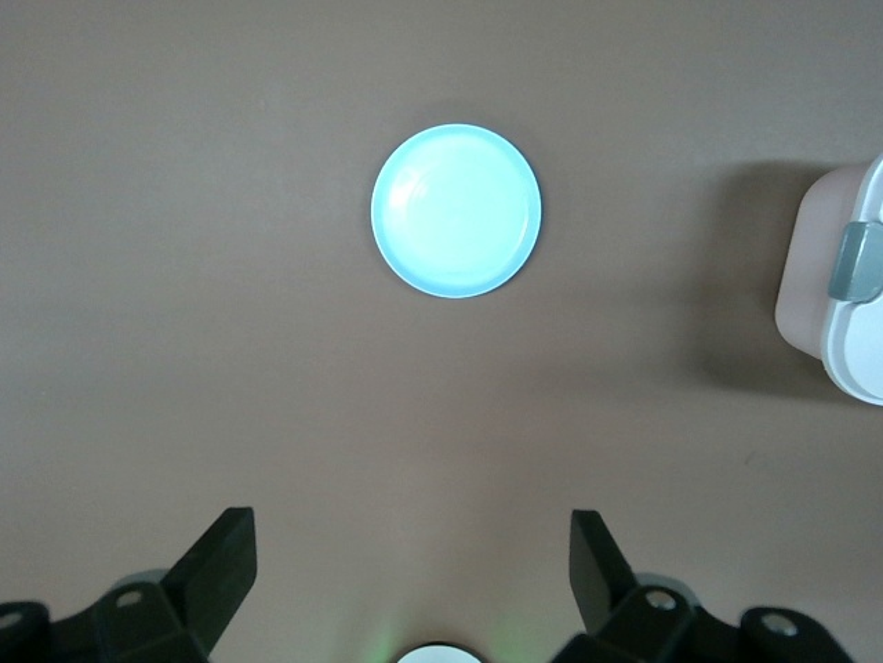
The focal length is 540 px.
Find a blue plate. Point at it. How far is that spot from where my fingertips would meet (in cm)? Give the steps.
Where the fingertips would meet: at (412, 539), depth ≈ 16.4 cm
Blue plate: at (455, 203), depth ≈ 59.4 cm
Ahead = object depth - fingertip depth = 59.4 - 16.4 = 43.0 cm
Right of the fingertips ≈ 2.1 cm
Down from the fingertips ≈ -21.1 cm
Total distance = sqrt(ahead^2 + right^2 + down^2) = sqrt(43.0^2 + 2.1^2 + (-21.1)^2) = 47.9 cm
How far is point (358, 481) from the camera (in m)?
0.675
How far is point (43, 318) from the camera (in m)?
0.657
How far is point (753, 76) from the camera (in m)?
0.553
